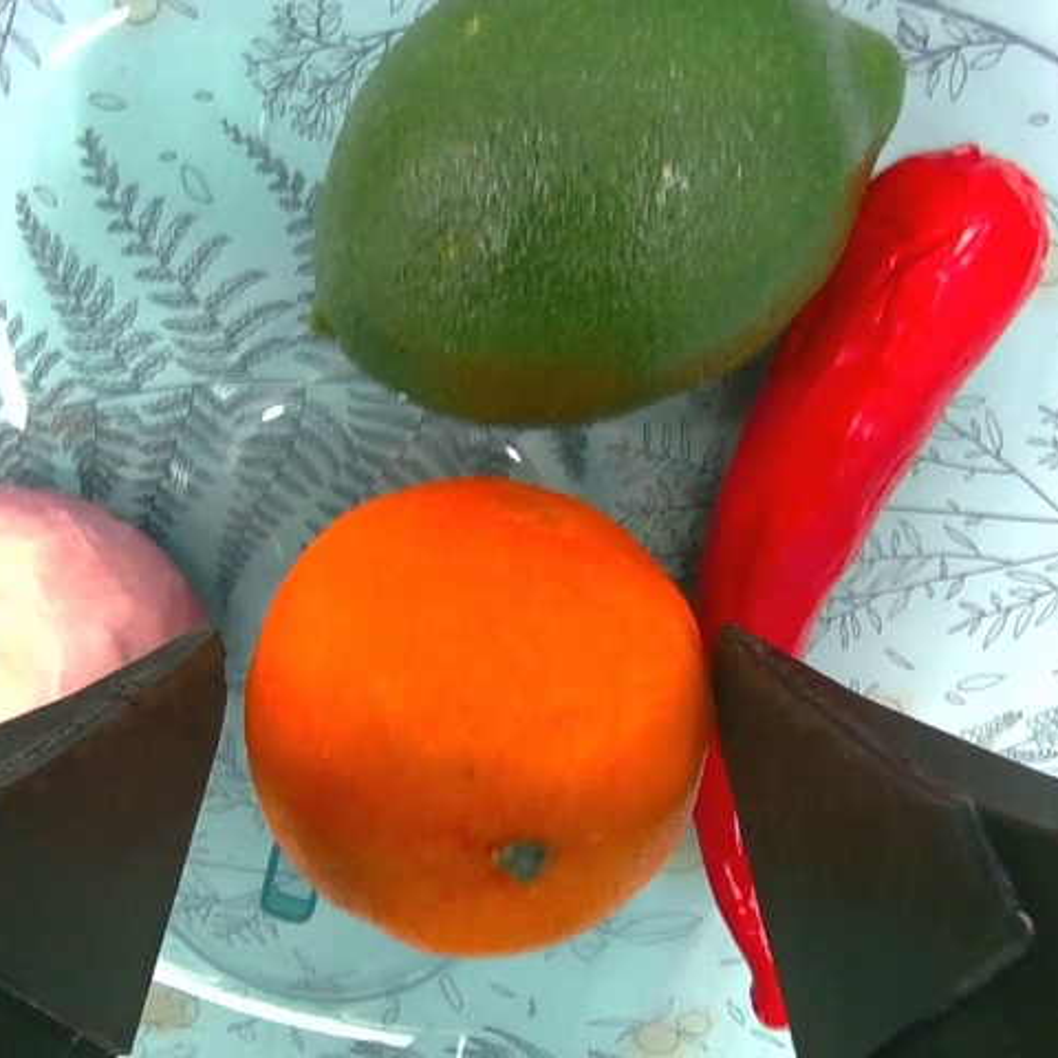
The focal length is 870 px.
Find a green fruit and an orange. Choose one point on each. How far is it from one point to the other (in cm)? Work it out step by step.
Green fruit: at (585, 203), depth ≈ 10.6 cm
Orange: at (477, 695), depth ≈ 10.9 cm
Difference in the image plane ≈ 6.2 cm
Depth difference = 10.9 − 10.6 = 0.3 cm
Distance = √(difference in the image plane² + depth difference²) = √(6.2² + 0.3²) = 6.2 cm
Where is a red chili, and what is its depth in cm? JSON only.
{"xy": [937, 274], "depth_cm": 12.5}
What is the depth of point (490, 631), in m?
0.112
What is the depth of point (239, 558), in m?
0.194
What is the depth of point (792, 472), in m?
0.145
